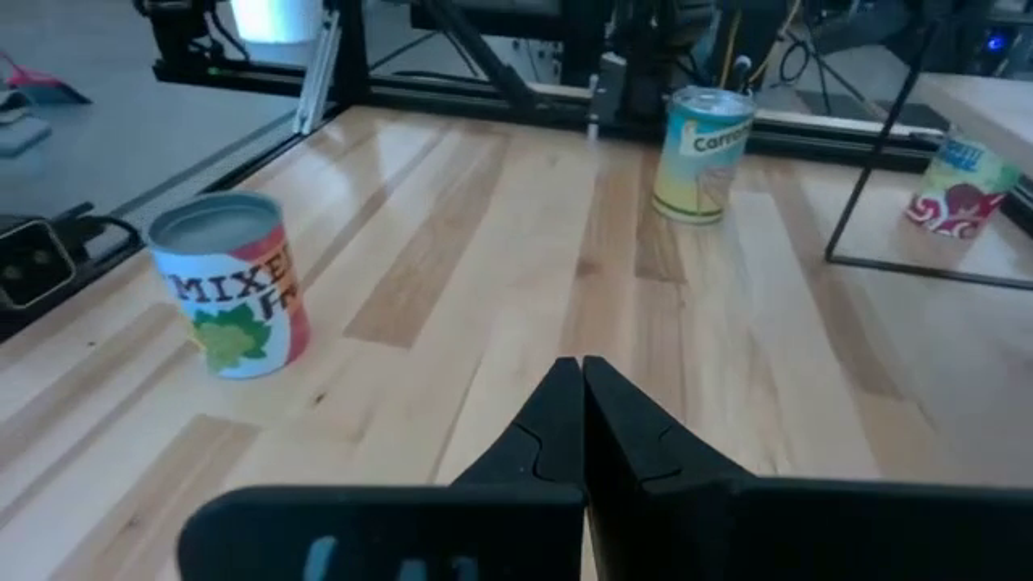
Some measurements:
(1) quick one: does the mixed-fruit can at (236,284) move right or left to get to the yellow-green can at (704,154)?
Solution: right
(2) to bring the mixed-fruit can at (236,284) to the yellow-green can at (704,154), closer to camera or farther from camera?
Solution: farther
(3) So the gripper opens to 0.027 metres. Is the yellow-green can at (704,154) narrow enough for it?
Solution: no
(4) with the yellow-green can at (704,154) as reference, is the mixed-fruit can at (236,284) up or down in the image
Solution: down
